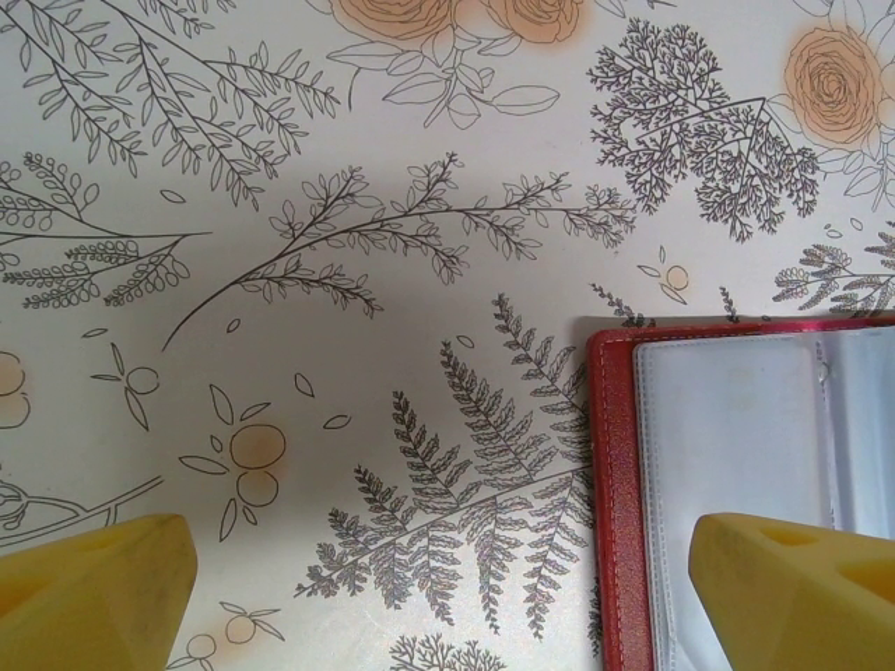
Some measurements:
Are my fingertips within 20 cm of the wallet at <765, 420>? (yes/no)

yes

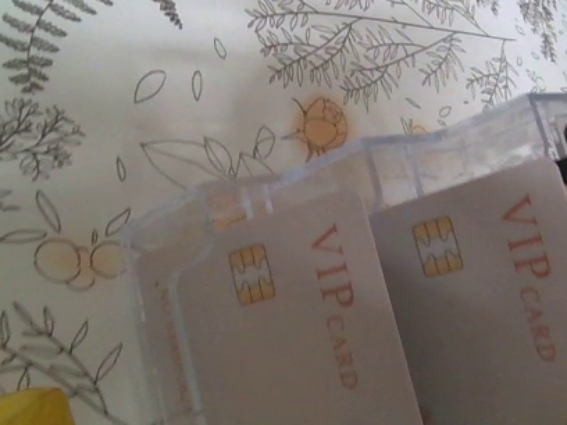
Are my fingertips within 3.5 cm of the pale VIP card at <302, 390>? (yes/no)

yes

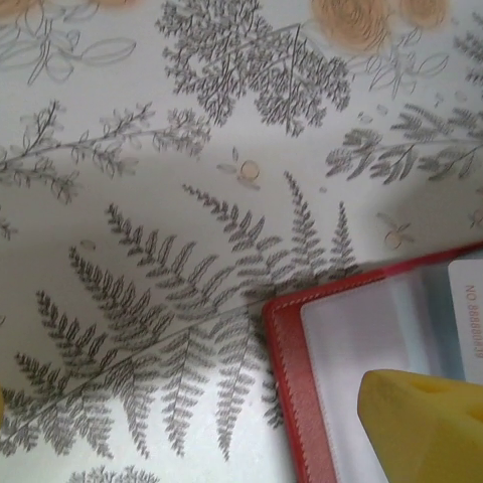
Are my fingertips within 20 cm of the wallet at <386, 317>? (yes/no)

yes

